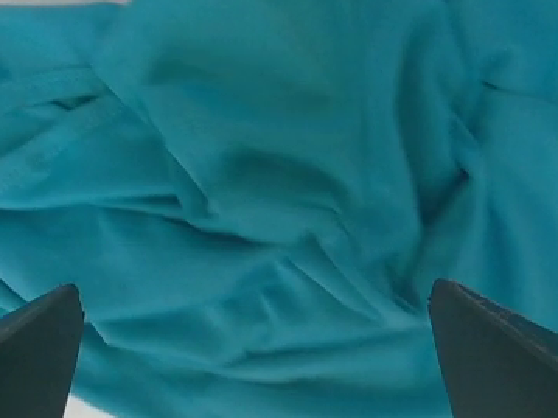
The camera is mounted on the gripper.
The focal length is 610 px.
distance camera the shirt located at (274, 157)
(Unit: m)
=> 0.288
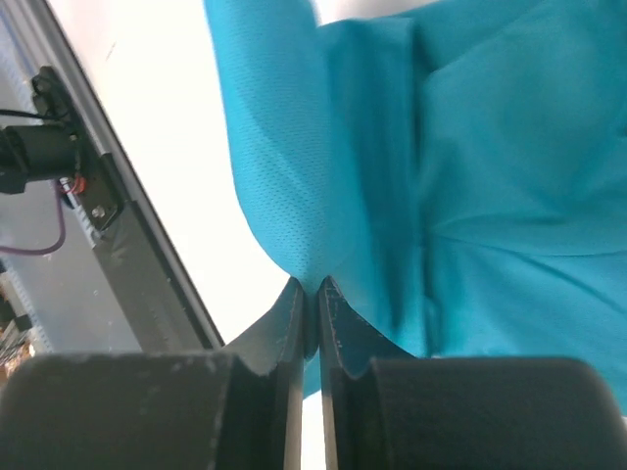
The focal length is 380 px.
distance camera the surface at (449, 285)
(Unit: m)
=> 0.230
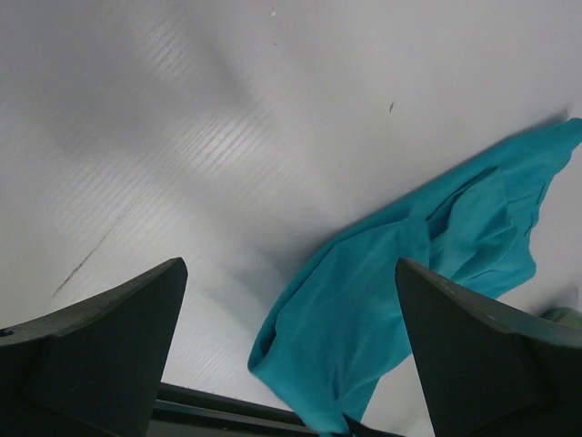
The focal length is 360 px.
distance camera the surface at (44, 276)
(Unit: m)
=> 0.195
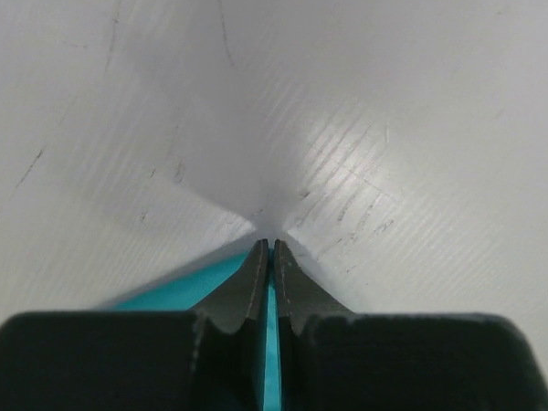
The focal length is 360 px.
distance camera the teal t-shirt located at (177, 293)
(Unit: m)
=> 0.167
